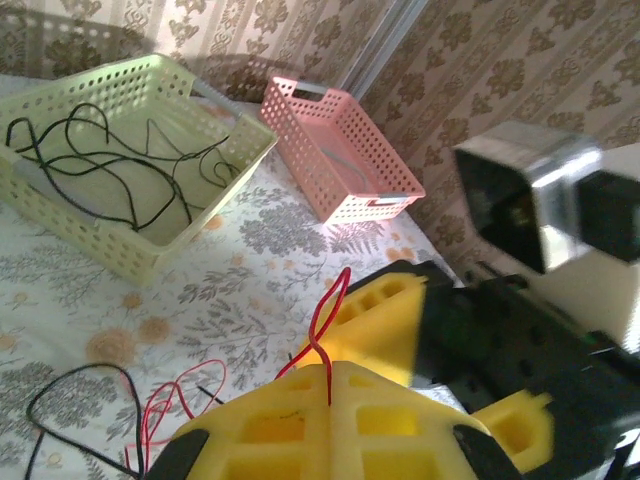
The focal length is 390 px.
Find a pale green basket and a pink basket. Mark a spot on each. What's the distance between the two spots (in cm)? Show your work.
Pale green basket: at (141, 89), depth ≈ 55.2 cm
Pink basket: at (352, 175), depth ≈ 76.7 cm
Difference in the image plane ≈ 32.9 cm
Depth difference = 76.7 - 55.2 = 21.5 cm
Distance = √(difference in the image plane² + depth difference²) = √(32.9² + 21.5²) = 39.3 cm
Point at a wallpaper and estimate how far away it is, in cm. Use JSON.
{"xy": [478, 64], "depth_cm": 73.1}
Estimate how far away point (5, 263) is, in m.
0.350
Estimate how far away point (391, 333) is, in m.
0.167
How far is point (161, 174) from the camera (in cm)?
51.0
